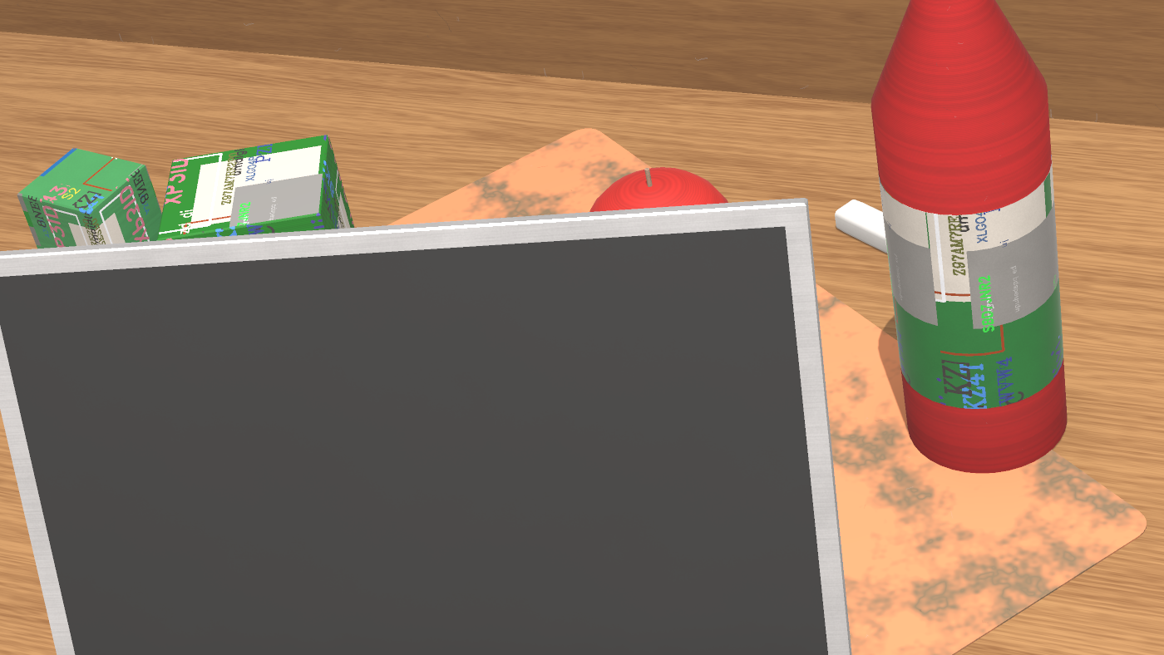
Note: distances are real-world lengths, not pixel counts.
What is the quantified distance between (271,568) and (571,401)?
160 millimetres

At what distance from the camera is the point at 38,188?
3.621 ft

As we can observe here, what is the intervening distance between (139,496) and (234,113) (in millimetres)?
508

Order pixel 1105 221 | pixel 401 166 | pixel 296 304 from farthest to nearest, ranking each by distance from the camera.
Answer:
1. pixel 401 166
2. pixel 1105 221
3. pixel 296 304

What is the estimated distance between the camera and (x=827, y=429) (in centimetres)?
96.1

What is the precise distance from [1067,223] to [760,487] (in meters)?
0.355

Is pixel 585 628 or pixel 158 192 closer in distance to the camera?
pixel 585 628

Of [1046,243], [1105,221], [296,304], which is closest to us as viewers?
[296,304]

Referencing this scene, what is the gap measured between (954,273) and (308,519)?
0.302 meters

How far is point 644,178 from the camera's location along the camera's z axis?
1218mm

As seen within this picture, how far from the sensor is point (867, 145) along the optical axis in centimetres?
134.3

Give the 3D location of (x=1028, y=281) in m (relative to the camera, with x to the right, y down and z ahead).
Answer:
(0.198, -0.020, 1.050)

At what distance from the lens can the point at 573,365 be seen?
3.180 ft

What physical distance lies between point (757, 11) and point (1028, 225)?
2.207 ft

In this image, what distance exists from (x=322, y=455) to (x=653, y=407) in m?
0.145

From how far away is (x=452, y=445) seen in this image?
99.2 centimetres

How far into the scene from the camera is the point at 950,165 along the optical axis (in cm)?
100.6

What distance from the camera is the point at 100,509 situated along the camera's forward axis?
103.3 cm

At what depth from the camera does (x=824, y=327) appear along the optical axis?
1.218 meters

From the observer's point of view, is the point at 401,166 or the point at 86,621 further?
the point at 401,166

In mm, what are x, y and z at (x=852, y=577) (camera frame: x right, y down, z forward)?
(123, 113, 1073)

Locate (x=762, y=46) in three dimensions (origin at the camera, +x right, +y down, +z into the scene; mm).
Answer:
(129, -201, 1695)

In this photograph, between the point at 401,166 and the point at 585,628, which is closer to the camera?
the point at 585,628
